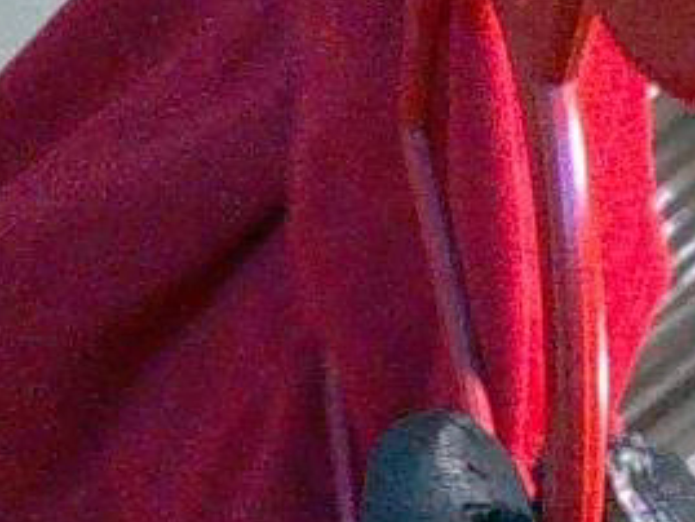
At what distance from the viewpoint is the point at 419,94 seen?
116 millimetres

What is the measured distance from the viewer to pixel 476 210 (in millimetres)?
112

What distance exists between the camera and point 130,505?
15.2 centimetres

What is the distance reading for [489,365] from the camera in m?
0.107

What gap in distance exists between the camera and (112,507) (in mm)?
154

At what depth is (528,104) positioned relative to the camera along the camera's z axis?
2.91 inches

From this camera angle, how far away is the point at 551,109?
0.073m

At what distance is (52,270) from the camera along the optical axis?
160 mm

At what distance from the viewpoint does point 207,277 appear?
0.157 m
